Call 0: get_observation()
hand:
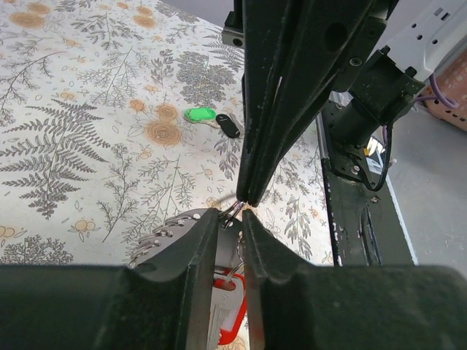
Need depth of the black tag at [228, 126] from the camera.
406 millimetres.
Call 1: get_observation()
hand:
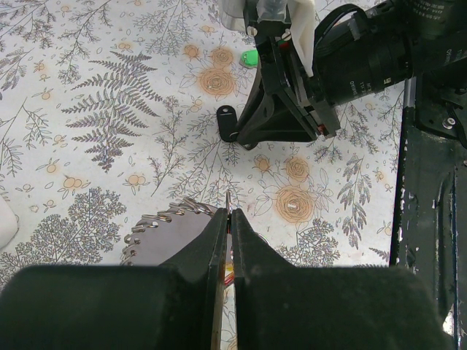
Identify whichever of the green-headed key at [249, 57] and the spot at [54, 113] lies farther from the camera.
The green-headed key at [249, 57].
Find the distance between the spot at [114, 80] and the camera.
320 millimetres.
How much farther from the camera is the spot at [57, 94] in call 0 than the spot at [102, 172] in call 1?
55 millimetres.
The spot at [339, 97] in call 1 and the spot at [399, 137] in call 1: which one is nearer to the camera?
The spot at [339, 97] in call 1.
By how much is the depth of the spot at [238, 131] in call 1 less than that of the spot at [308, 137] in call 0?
170 millimetres.
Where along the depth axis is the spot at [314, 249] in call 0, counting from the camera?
330 millimetres.
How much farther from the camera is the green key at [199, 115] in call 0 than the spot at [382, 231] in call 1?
102 millimetres.
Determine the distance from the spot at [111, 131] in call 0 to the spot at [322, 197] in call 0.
285 millimetres.
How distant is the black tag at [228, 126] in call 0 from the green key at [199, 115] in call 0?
44 millimetres.
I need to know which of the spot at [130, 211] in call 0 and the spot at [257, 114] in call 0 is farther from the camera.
The spot at [130, 211] in call 0.
